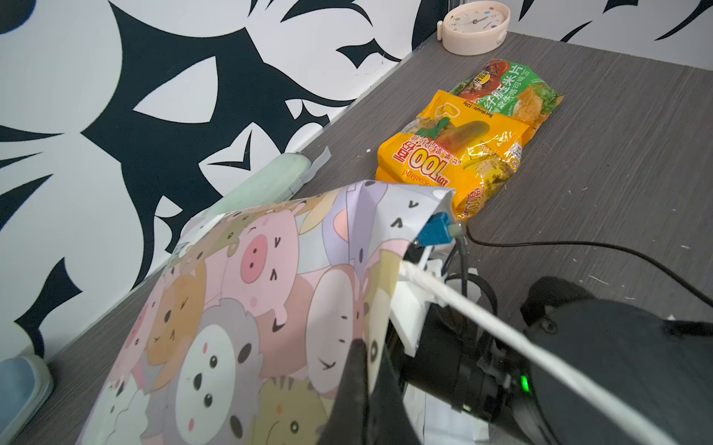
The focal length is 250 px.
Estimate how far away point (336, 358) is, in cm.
10.4
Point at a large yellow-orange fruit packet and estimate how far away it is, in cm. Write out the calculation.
Position in the image: (459, 147)
Edges: (403, 128), (508, 178)
Apparent span = sqrt((508 - 403)^2 + (178 - 128)^2) = 116 px
True span: about 14.1 cm
Distance from the camera = focal length * true span / apparent span = 250 * 14.1 / 116 = 30.4 cm
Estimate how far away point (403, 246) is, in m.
0.095
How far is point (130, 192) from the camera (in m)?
0.342
